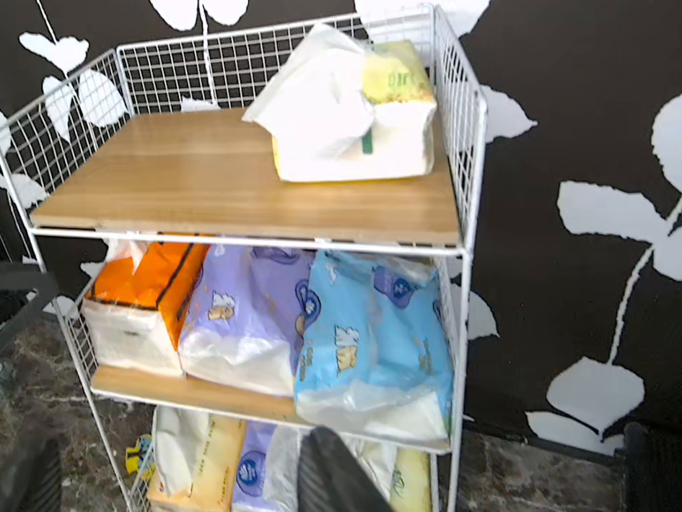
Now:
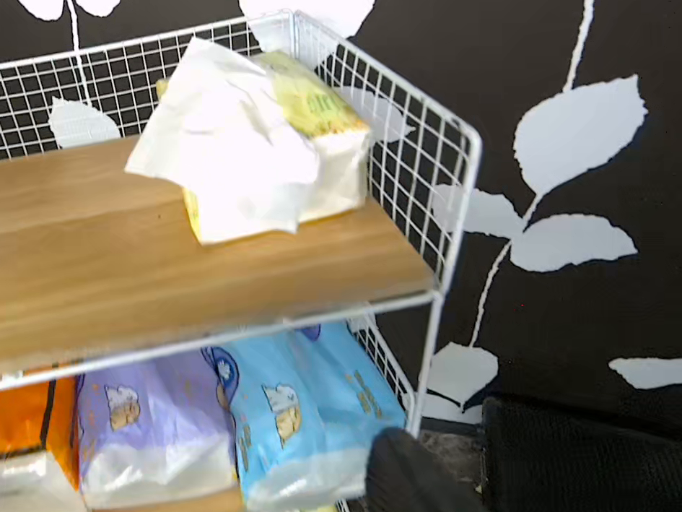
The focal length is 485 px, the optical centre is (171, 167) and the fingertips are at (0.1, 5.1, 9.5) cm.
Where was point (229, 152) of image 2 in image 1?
[308, 108]
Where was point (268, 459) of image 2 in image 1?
[323, 380]
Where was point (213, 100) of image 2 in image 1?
[310, 69]
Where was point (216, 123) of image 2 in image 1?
[305, 87]
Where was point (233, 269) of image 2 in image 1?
[301, 200]
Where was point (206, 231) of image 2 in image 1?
[285, 170]
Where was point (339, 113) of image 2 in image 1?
[412, 88]
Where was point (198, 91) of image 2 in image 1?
[303, 62]
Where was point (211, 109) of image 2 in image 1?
[305, 76]
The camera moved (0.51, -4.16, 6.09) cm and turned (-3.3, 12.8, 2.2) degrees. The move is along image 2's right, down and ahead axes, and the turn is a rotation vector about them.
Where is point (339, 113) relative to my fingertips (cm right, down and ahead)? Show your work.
In image 1: (412, 88)
Lens distortion: small
With the camera's turn undone = (412, 88) rotated by (3.3, -12.8, -2.2) degrees = (287, 60)
Disparity in y = 60 − 113 = -53 px
Pixels from centre = 60 − 167 = -107 px
Depth = (focal length × move down − pixels from centre × move ahead) ÷ disparity = (485 × (-4.16) − (-107) × 6.09) ÷ (-53) = (-2017.6 − (-651.63)) ÷ (-53) = -1365.97 ÷ (-53) = 25.8 cm
Right of the camera ≈ 8.9 cm
Down from the camera ≈ -2.7 cm
Offset = (right, down, depth) − fingertips = (8.9, -2.7, 25.8) − (0.1, 5.1, 9.5) = (8.8, -7.8, 16.3) cm
Would the fingertips close on that exact spot? no
